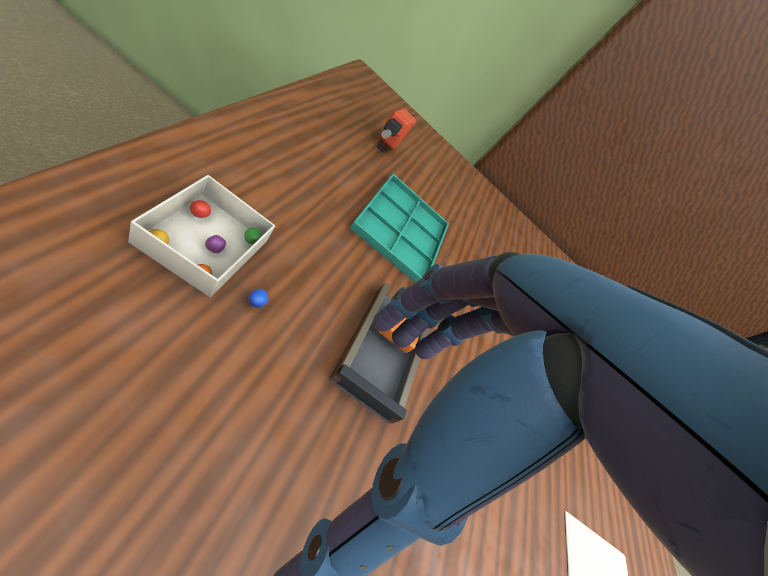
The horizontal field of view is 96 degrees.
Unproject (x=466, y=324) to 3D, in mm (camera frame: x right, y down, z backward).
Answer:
(49, 22, -206)

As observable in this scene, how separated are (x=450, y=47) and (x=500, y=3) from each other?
181 mm

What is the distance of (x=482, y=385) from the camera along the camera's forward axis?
0.084m

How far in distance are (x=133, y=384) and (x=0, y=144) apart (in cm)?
135.6

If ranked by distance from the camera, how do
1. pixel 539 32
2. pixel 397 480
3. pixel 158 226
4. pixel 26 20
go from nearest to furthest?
pixel 397 480 → pixel 158 226 → pixel 539 32 → pixel 26 20

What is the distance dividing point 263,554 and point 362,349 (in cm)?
26.1

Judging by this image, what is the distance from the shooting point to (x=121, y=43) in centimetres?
155.1

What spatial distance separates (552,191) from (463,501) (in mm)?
1317

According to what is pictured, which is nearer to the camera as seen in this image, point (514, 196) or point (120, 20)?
point (514, 196)

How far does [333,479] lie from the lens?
40.4 centimetres

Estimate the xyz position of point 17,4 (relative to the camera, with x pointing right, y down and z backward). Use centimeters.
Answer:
(-147.8, -114.3, -140.6)

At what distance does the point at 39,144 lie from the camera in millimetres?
1177

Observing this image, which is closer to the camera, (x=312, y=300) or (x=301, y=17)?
(x=312, y=300)

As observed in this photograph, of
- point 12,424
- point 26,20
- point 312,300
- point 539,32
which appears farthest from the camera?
point 26,20

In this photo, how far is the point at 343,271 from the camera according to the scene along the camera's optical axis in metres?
0.585

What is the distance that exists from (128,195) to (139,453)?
0.308 m

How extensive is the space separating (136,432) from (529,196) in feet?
4.182

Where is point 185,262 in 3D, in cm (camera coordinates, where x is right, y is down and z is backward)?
(-22.7, -2.9, -39.9)

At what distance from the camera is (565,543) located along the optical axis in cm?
56.1

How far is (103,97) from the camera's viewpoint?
4.645 feet

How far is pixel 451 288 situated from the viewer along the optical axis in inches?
6.42

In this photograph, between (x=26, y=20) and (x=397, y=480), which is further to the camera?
(x=26, y=20)

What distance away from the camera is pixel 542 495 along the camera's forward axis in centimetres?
58.6
